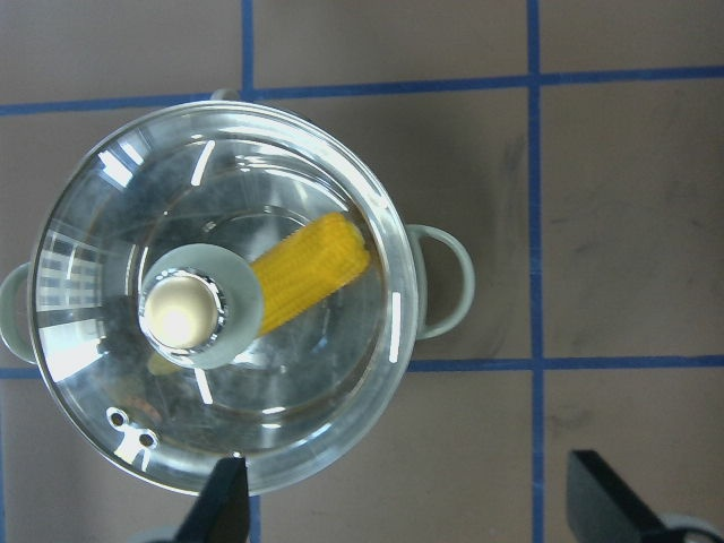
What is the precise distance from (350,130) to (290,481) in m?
0.28

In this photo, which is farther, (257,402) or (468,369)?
(468,369)

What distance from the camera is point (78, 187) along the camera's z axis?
1.057 feet

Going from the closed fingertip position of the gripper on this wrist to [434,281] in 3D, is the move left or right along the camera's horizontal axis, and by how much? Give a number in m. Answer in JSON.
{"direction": "right", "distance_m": 0.045}

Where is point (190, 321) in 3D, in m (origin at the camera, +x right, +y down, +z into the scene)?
(-0.087, 0.026, 0.255)

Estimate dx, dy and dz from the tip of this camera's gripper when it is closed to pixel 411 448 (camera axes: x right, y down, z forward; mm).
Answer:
(25, 94, 287)

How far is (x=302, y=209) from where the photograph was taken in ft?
1.29

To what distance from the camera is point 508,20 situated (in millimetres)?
434

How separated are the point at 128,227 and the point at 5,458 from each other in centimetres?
28.2

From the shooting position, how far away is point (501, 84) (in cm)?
43.5

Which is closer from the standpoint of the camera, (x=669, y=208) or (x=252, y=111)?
(x=252, y=111)

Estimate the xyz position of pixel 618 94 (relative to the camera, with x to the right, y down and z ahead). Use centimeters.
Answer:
(20.5, -14.3, 42.9)

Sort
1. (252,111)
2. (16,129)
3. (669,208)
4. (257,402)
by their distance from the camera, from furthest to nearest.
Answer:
(16,129)
(669,208)
(257,402)
(252,111)

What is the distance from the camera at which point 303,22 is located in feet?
1.46

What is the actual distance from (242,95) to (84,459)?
1.159 feet

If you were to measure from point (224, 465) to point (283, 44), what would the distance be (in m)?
0.40

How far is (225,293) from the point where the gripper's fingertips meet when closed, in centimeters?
14.5

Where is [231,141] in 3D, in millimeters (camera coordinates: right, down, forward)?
(-91, -84, 346)

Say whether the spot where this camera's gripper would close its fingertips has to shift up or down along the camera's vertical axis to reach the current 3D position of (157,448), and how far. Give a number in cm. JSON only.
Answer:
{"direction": "down", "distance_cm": 5.4}

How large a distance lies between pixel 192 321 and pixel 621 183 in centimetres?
35.5

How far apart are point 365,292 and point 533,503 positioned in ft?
0.78

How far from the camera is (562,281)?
43.5cm

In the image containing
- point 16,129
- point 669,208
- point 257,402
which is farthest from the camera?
point 16,129

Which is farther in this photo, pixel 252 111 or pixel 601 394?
pixel 601 394

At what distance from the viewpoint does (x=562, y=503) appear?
17.26 inches

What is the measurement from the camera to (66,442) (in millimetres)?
468

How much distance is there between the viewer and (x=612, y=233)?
431 mm
